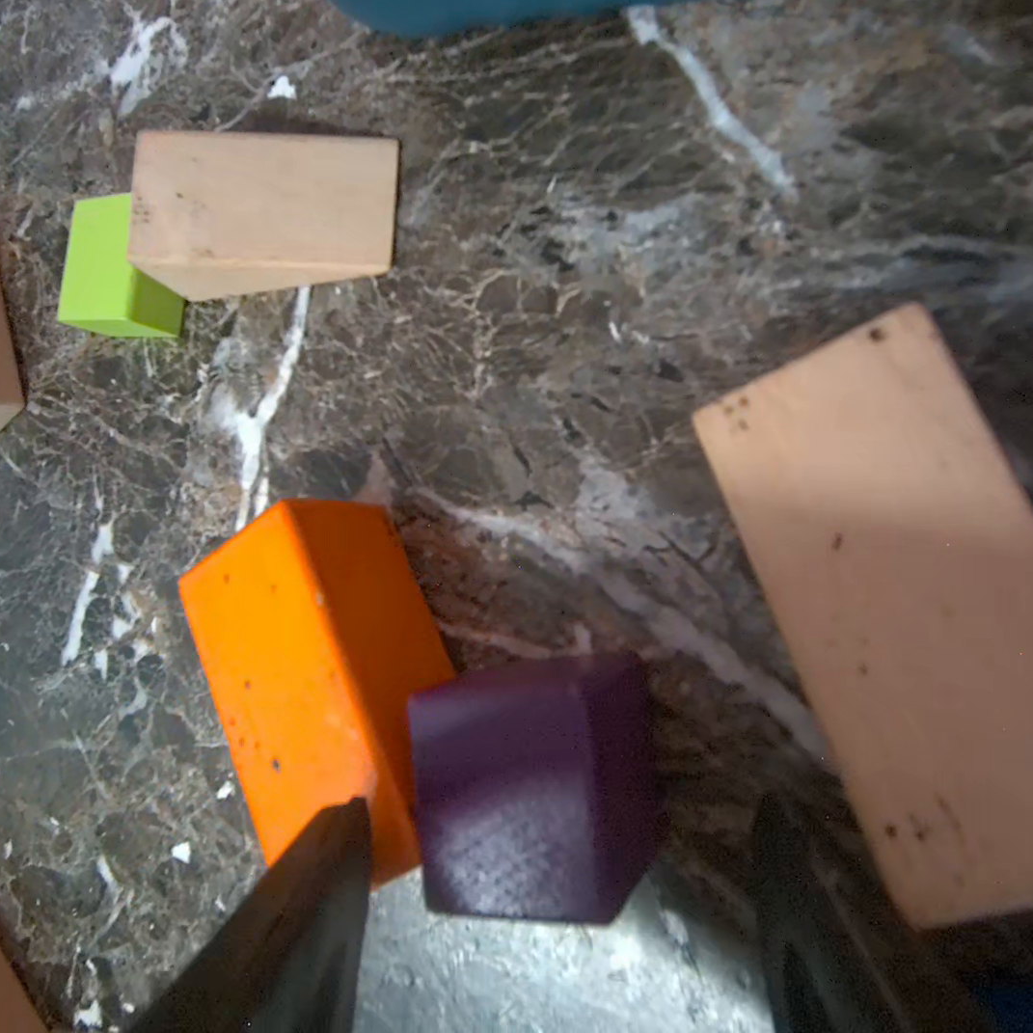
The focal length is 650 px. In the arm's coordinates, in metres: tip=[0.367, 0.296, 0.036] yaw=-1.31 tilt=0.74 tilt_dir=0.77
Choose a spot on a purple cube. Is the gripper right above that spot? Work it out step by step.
Purple cube: at (539, 813)
Spot straight below the gripper: (557, 841)
Gap right in the picture: about 0.003 m
Gap up in the picture: about 0.007 m
Picture right, in the arm's axes = (cos(yaw), sin(yaw)) = (cos(-1.31), sin(-1.31)) = (0.258, -0.966)
Picture up, in the arm's axes = (-sin(yaw), cos(yaw)) = (0.966, 0.258)
Move = gap right * picture right + gap up * picture up = 0.003 * (0.258, -0.966) + 0.007 * (0.966, 0.258) = (0.008, -0.001) m
Goal = tip + move = (0.367, 0.296) + (0.008, -0.001) = (0.375, 0.295) m
Length of the move = sqrt(0.008^2 + (-0.001)^2) = 0.008 m
Lined up (within 0.02 m)? 0.008 < 0.02, so yes
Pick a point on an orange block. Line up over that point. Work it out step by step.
Orange block: at (314, 633)
Spot straight below the gripper: (557, 841)
Gap right in the picture: about -0.039 m
Gap up in the picture: about 0.027 m
Picture right, in the arm's axes = (cos(yaw), sin(yaw)) = (cos(-1.31), sin(-1.31)) = (0.258, -0.966)
Picture up, in the arm's axes = (-sin(yaw), cos(yaw)) = (0.966, 0.258)
Move = gap right * picture right + gap up * picture up = -0.039 * (0.258, -0.966) + 0.027 * (0.966, 0.258) = (0.016, 0.045) m
Goal = tip + move = (0.367, 0.296) + (0.016, 0.045) = (0.383, 0.341) m
Length of the move = sqrt(0.016^2 + 0.045^2) = 0.048 m
Lined up to begin with (within 0.02 m)? 0.048 >= 0.02, so no
